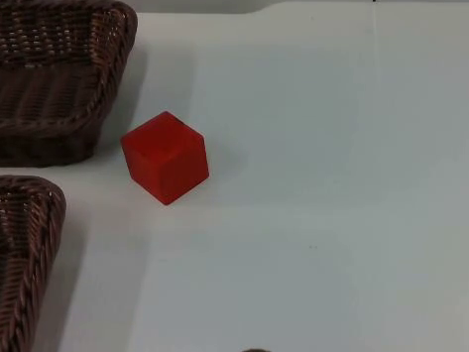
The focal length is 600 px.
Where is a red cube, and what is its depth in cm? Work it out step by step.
Position in the image: (166, 155)
Edges: (145, 124), (189, 189)
Apparent size = sqrt((189 - 145)^2 + (189 - 124)^2) = 78 px
Real size ≈ 6.6 cm
Distance = focal length * real size / apparent size = 600 * 6.6 / 78 = 50.8 cm
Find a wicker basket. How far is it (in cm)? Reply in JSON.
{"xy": [56, 54], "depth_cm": 61.7}
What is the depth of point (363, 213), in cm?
51.1
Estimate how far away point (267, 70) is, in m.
0.640
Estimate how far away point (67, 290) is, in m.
0.462
